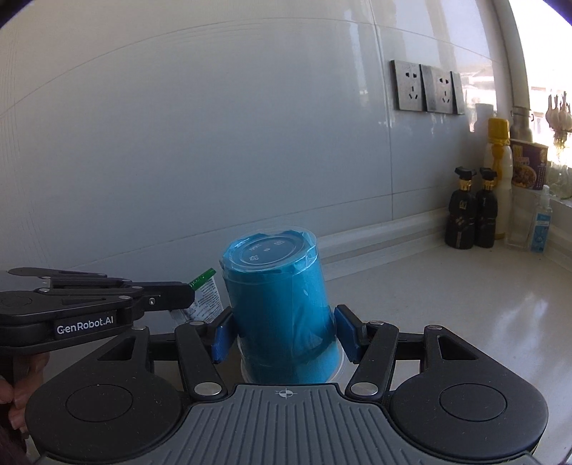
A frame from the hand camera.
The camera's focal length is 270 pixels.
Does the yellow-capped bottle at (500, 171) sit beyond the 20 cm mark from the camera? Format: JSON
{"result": true}

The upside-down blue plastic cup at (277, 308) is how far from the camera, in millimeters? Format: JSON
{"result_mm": 102}

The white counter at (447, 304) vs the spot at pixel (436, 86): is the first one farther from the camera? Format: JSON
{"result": false}

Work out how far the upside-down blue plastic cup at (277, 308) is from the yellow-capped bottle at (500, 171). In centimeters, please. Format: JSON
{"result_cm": 54}

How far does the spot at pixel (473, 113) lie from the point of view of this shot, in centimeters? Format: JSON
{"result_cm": 42}

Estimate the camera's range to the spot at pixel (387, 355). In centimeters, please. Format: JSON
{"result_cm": 7}

